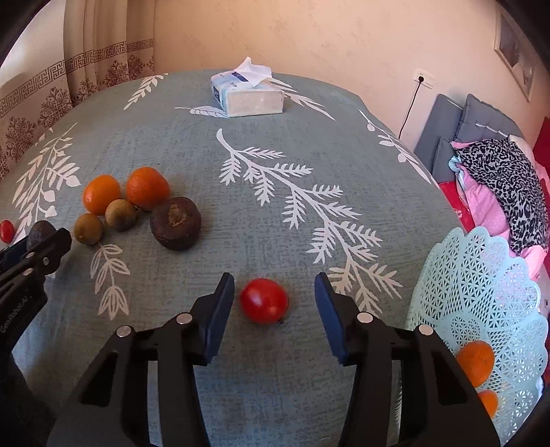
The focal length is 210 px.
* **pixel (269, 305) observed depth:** 108 mm
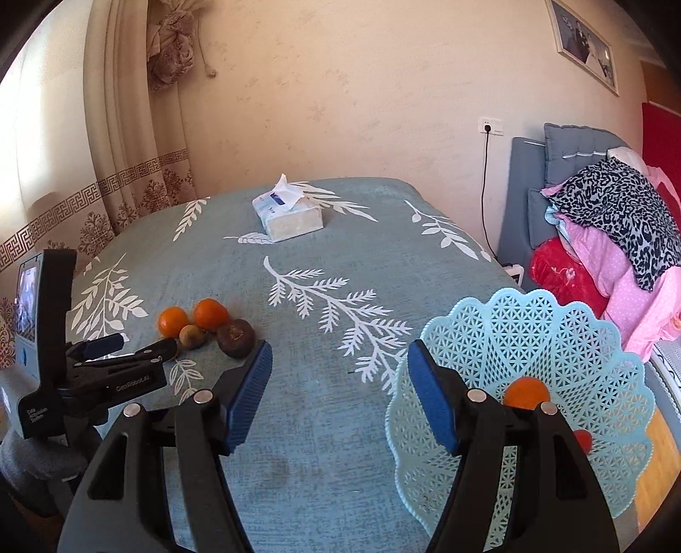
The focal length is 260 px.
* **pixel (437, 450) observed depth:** 138 mm
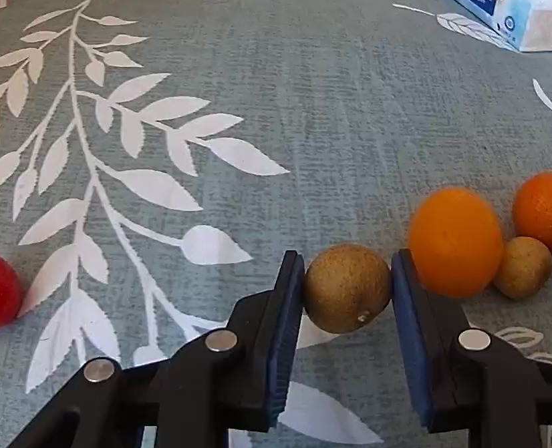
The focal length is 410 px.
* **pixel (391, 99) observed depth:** 219 mm
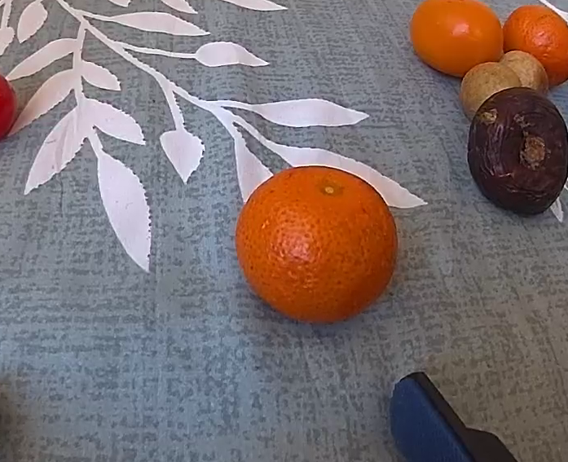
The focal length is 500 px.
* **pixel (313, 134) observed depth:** 170 mm
